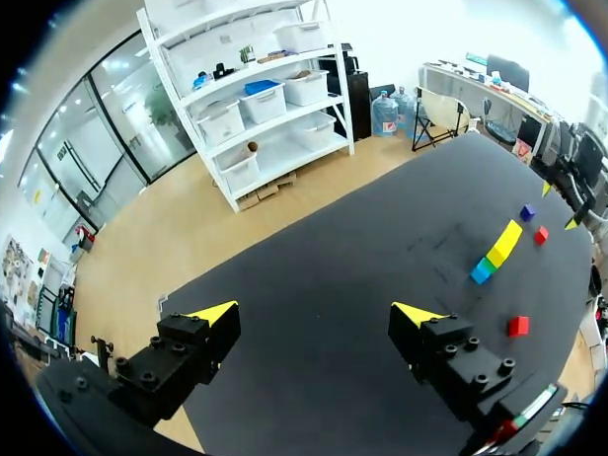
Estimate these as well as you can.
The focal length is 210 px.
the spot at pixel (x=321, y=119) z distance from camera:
61.2 in
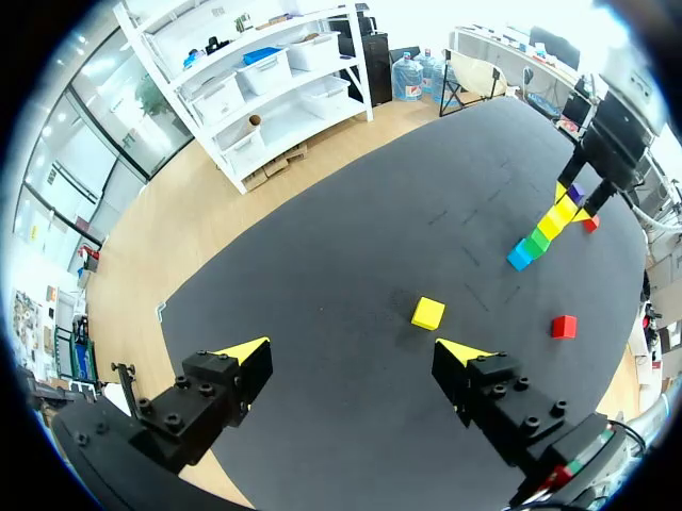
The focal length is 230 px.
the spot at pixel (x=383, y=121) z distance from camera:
59.6 in
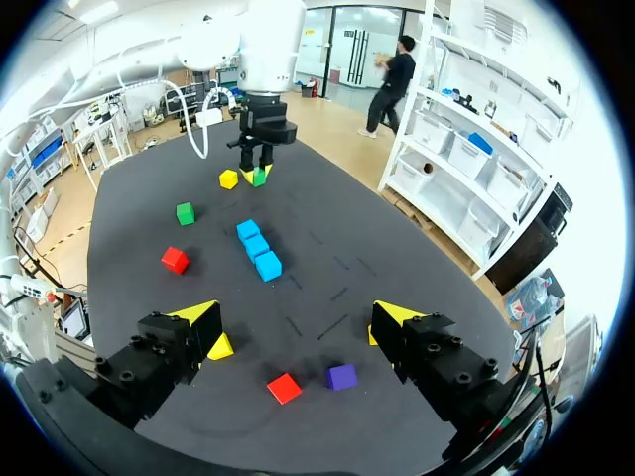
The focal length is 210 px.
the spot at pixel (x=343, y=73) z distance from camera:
114.5 in
